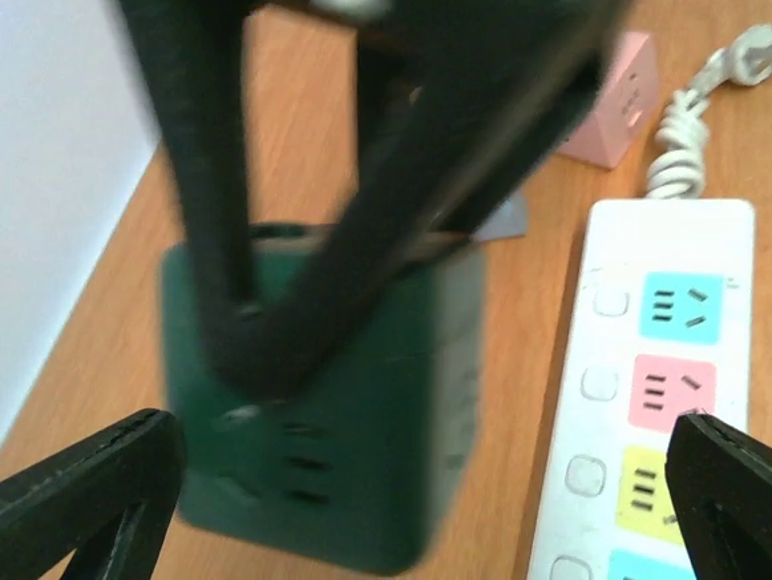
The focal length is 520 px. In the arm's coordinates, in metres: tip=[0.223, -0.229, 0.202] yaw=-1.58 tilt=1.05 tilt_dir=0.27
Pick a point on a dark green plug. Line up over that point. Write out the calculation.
Dark green plug: pixel (340, 474)
Where the gripper would land: (424, 441)
Error right in the picture ≈ -0.009 m
Error up in the picture ≈ -0.007 m
Picture right, in the arm's axes = (cos(yaw), sin(yaw)) = (cos(-1.58), sin(-1.58)) = (-0.009, -1.000)
Picture up, in the arm's axes = (-sin(yaw), cos(yaw)) = (1.000, -0.009)
Move = error right · picture right + error up · picture up = -0.009 · (-0.009, -1.000) + (-0.007) · (1.000, -0.009) = (-0.007, 0.009) m
Target = tip + move = (0.223, -0.229) + (-0.007, 0.009) = (0.216, -0.220) m
Length of the move = √((-0.007)² + 0.009²) = 0.011 m
Already lined up (within 0.02 m)? 0.011 < 0.02, so yes
